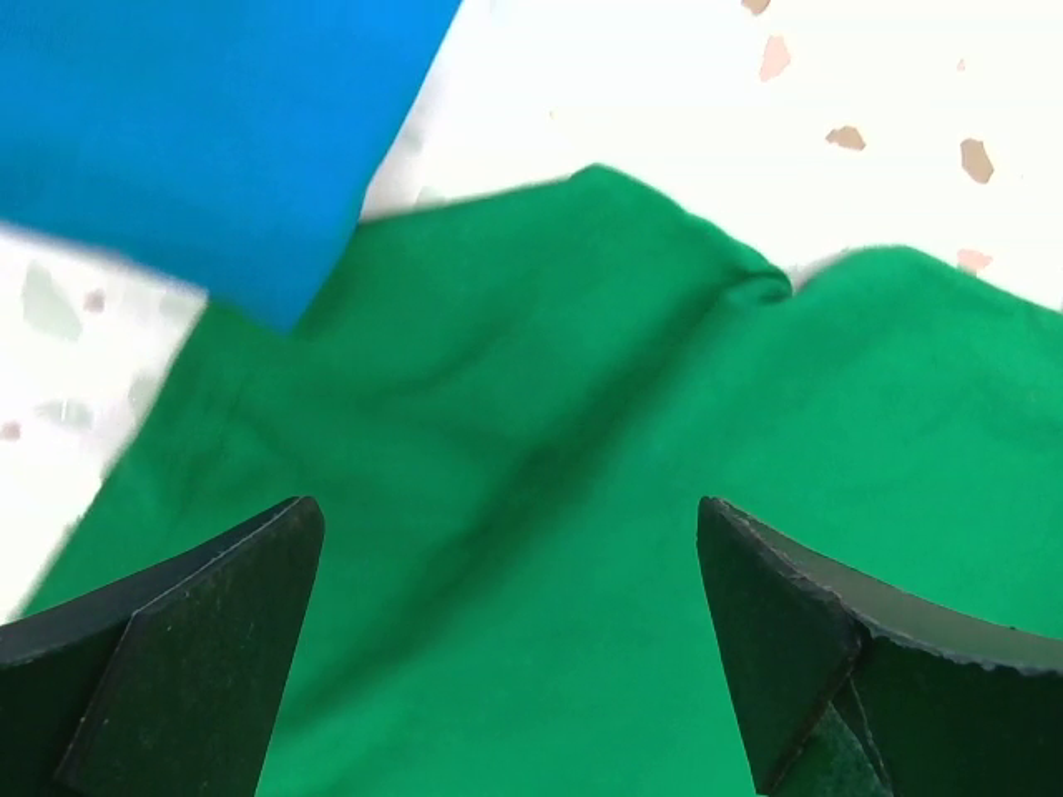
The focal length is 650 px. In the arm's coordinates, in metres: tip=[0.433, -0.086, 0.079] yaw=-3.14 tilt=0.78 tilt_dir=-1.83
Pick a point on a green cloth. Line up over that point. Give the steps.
Green cloth: at (510, 397)
Going straight down, the gripper lands at: (464, 460)
Error right in the image ≈ 0.015 m
Error up in the image ≈ 0.020 m
Image right, in the arm's axes = (cos(yaw), sin(yaw)) = (cos(-3.14), sin(-3.14)) = (-1.000, -0.002)
Image up, in the arm's axes = (-sin(yaw), cos(yaw)) = (0.002, -1.000)
Move = error right × image right + error up × image up = 0.015 × (-1.000, -0.002) + 0.020 × (0.002, -1.000) = (-0.015, -0.020) m
Goal = tip + move = (0.433, -0.086) + (-0.015, -0.020) = (0.418, -0.106) m
Distance to move = √((-0.015)² + (-0.020)²) = 0.025 m
Lined up already (within 0.02 m)? 0.025 ≥ 0.02, so no
